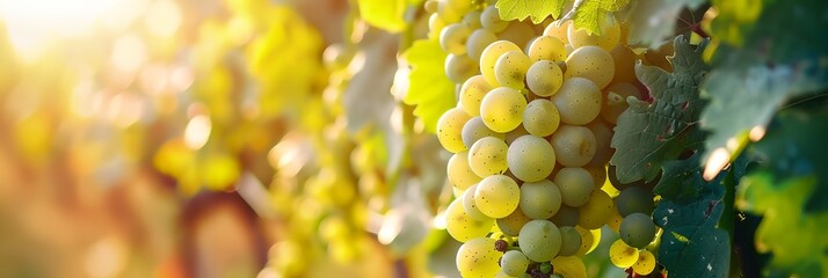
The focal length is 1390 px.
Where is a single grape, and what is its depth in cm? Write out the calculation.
Location: (530, 158)
Opposite edges: (508, 151), (553, 166)
Size in pixels = √((553 - 508)² + (166 - 151)²) = 47 px
Real size ≈ 1.6 cm
Distance = focal length · real size / size in pixels = 1390 · 1.6 / 47 = 47.3 cm
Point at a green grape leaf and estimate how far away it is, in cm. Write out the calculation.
Location: (661, 116)
Opposite edges: (626, 182), (705, 41)
Size in pixels = √((705 - 626)² + (182 - 41)²) = 162 px
Real size ≈ 5.3 cm
Distance = focal length · real size / size in pixels = 1390 · 5.3 / 162 = 45.5 cm
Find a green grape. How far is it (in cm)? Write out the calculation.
Location: (596, 38)
Opposite edges: (569, 38), (619, 31)
Size in pixels = √((619 - 569)² + (38 - 31)²) = 50 px
Real size ≈ 1.7 cm
Distance = focal length · real size / size in pixels = 1390 · 1.7 / 50 = 47.3 cm
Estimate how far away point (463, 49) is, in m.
0.532
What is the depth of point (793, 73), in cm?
36.2
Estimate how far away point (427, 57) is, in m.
0.591
